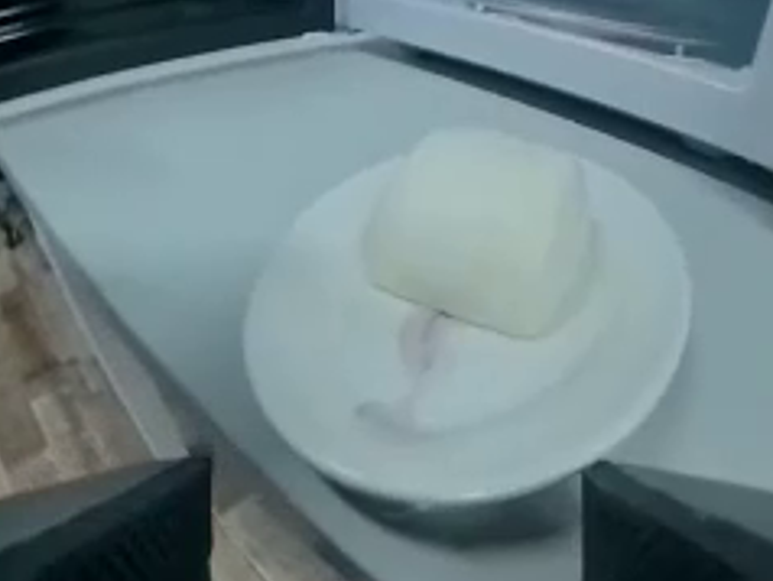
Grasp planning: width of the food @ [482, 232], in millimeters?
59 millimeters.
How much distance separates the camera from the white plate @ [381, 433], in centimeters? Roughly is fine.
10 centimeters.
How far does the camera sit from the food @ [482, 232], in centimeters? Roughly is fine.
12 centimeters.
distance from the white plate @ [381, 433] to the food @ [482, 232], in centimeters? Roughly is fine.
5 centimeters.
